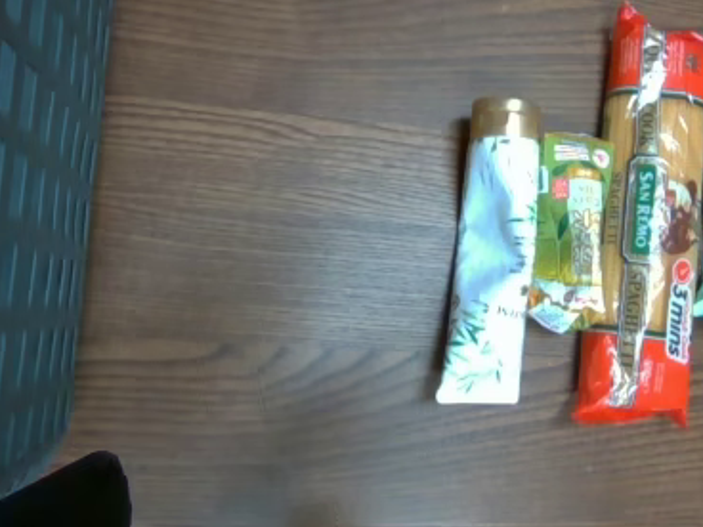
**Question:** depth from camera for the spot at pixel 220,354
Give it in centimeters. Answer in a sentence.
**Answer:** The spot at pixel 220,354 sits 43.5cm from the camera.

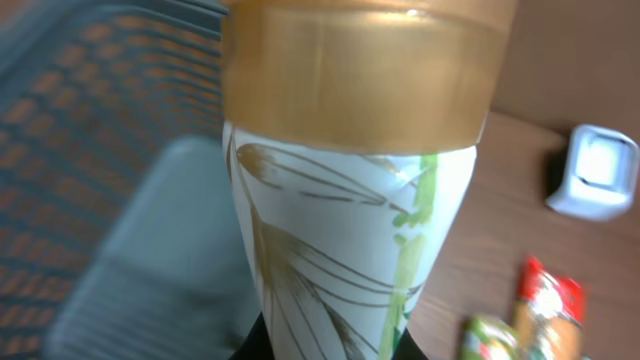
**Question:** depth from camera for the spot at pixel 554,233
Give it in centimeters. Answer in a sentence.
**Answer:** The spot at pixel 554,233 sits 53.0cm from the camera.

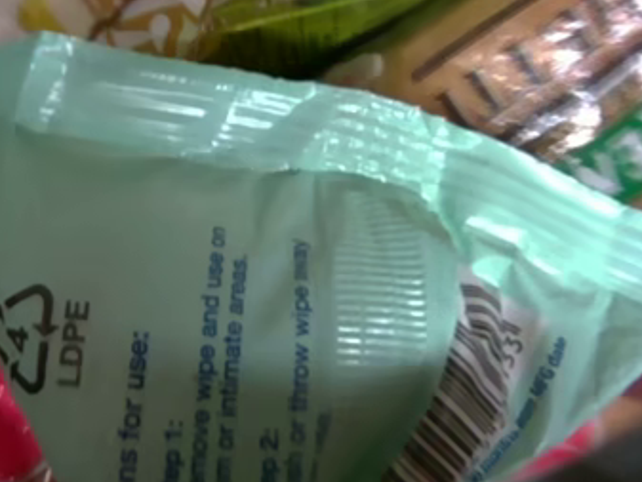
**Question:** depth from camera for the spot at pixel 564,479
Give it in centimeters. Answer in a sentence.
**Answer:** The spot at pixel 564,479 sits 15.0cm from the camera.

